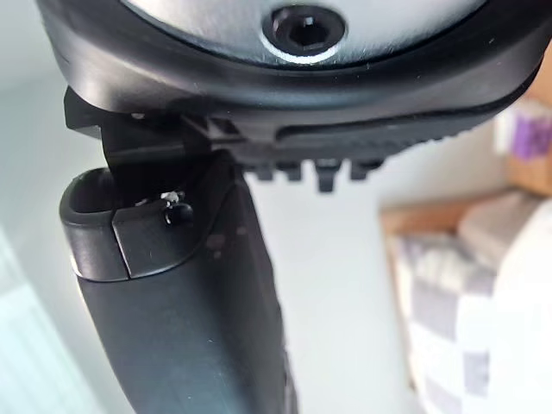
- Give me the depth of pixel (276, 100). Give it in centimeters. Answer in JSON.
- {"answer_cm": 5.0}
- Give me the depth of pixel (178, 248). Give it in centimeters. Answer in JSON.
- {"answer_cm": 5.3}
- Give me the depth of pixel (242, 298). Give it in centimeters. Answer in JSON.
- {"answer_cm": 6.4}
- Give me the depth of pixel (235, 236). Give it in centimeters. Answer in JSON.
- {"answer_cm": 6.2}
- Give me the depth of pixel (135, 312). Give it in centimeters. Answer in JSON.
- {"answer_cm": 5.6}
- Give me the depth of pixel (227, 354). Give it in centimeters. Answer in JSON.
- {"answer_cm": 6.2}
